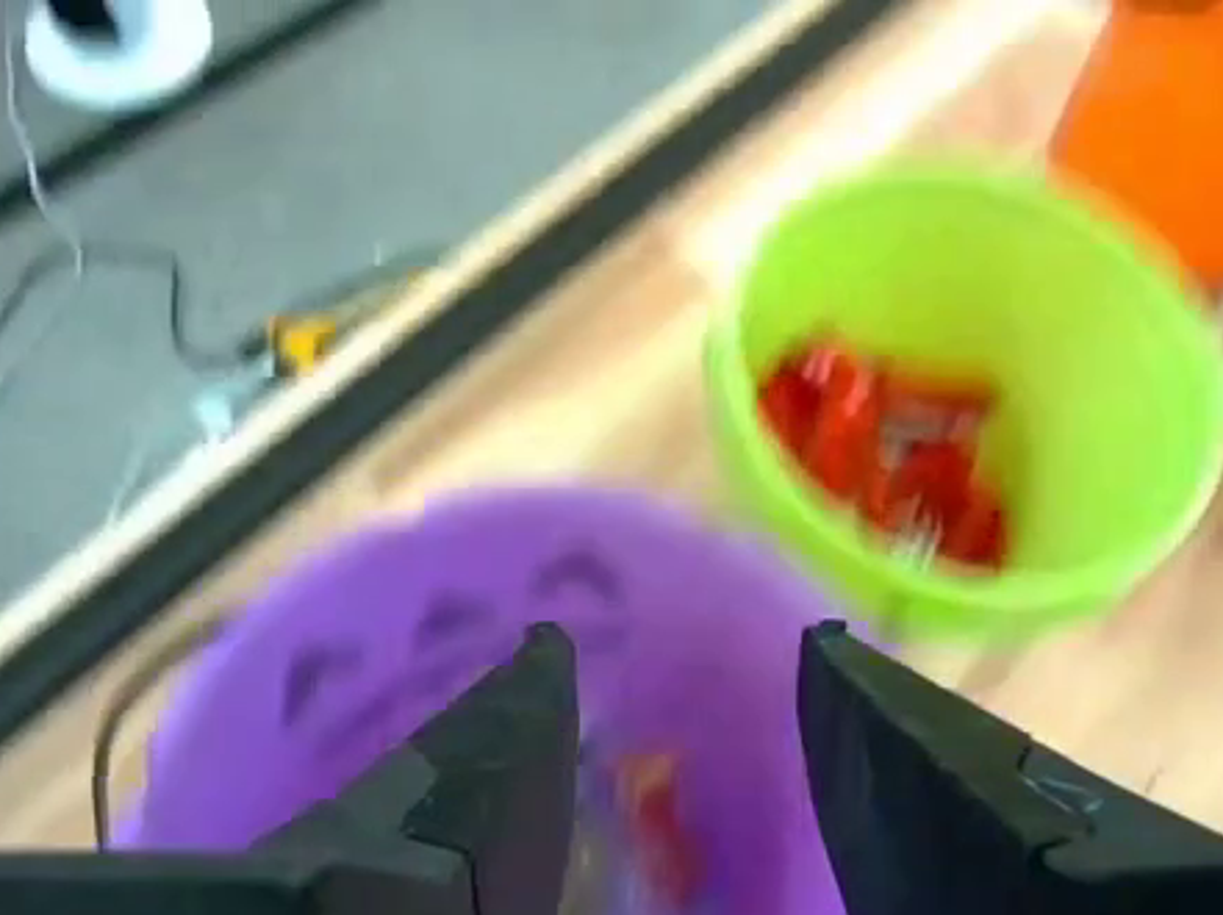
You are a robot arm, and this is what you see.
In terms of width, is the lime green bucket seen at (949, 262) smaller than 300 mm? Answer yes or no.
Yes.
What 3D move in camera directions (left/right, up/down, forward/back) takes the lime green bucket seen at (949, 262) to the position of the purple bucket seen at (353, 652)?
187 mm left, 125 mm down and 73 mm back.
